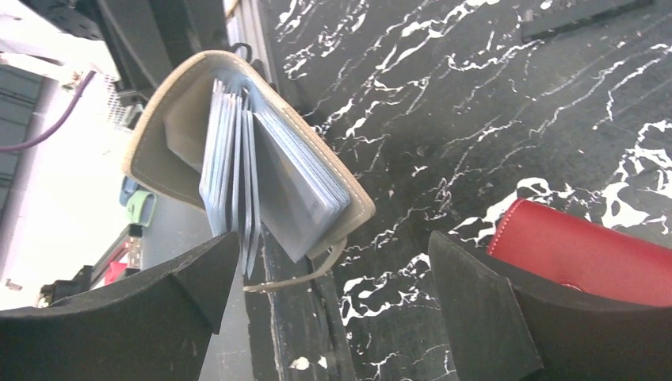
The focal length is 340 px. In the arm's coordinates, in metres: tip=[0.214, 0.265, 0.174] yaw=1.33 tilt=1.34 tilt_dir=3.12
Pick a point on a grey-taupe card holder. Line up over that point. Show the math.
Grey-taupe card holder: pixel (166, 147)
Going straight down, the gripper lands at: (332, 238)
Gap right in the image ≈ -0.038 m
Gap up in the image ≈ 0.034 m
Image right, in the arm's axes = (cos(yaw), sin(yaw)) = (cos(1.33), sin(1.33)) = (0.238, 0.971)
Image up, in the arm's axes = (-sin(yaw), cos(yaw)) = (-0.971, 0.238)
Move = gap right × image right + gap up × image up = -0.038 × (0.238, 0.971) + 0.034 × (-0.971, 0.238) = (-0.042, -0.029) m
New position = tip + move = (0.214, 0.265) + (-0.042, -0.029) = (0.172, 0.236) m
Length of the move = √((-0.042)² + (-0.029)²) = 0.051 m
Lined up before moving (within 0.02 m)? 0.051 ≥ 0.02, so no
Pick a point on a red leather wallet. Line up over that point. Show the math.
Red leather wallet: pixel (577, 253)
Going straight down, the gripper lands at: (332, 238)
Gap right in the image ≈ 0.073 m
Gap up in the image ≈ 0.000 m
Image right, in the arm's axes = (cos(yaw), sin(yaw)) = (cos(1.33), sin(1.33)) = (0.238, 0.971)
Image up, in the arm's axes = (-sin(yaw), cos(yaw)) = (-0.971, 0.238)
Move = gap right × image right + gap up × image up = 0.073 × (0.238, 0.971) + 0.000 × (-0.971, 0.238) = (0.017, 0.071) m
New position = tip + move = (0.214, 0.265) + (0.017, 0.071) = (0.231, 0.336) m
Length of the move = √(0.017² + 0.071²) = 0.073 m
Lined up before moving (within 0.02 m)? 0.073 ≥ 0.02, so no
